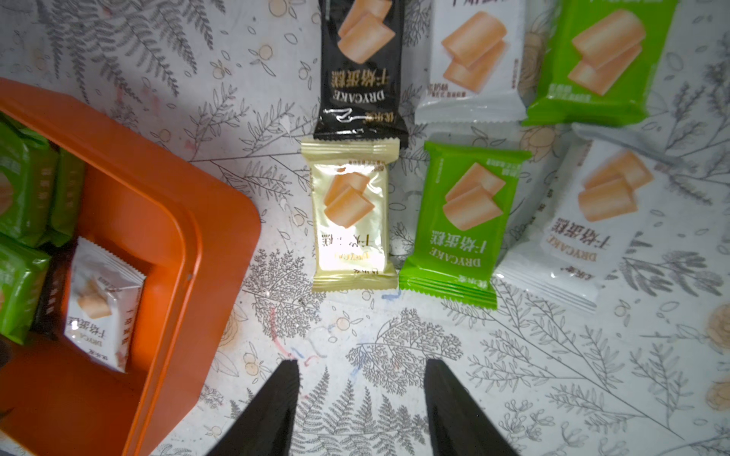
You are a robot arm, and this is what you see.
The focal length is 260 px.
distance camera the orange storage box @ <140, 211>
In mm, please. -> around 184 mm
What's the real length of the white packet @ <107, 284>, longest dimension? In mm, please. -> around 77 mm
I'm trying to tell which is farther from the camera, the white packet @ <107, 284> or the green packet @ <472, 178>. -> the white packet
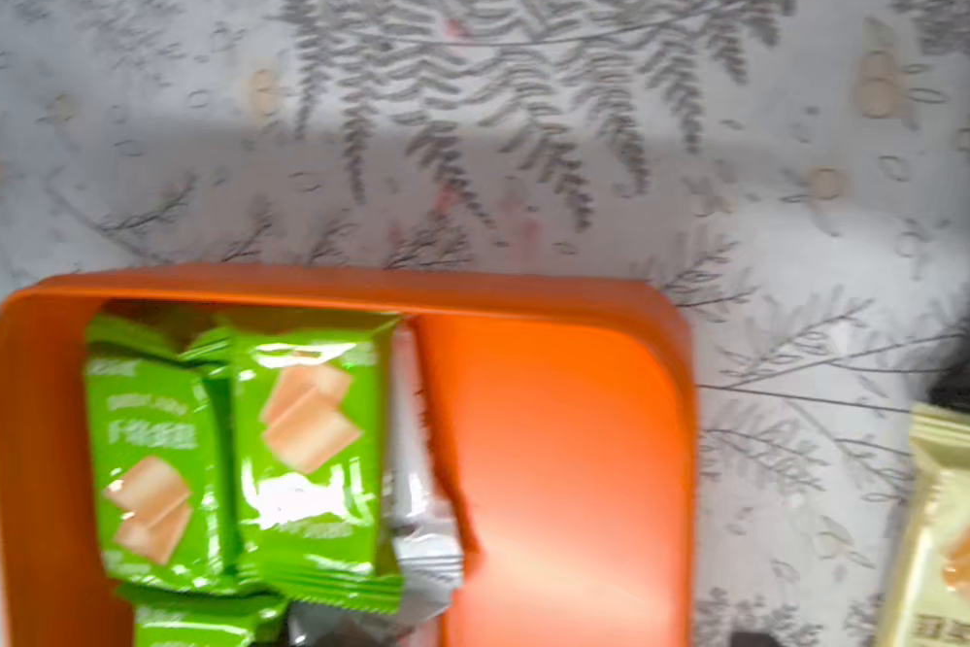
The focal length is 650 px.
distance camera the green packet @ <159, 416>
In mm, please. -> around 192 mm
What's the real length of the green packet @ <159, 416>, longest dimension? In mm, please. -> around 76 mm
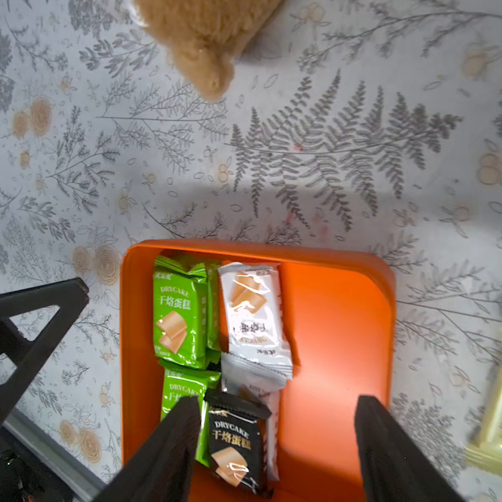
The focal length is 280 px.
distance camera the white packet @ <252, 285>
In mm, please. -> around 205 mm
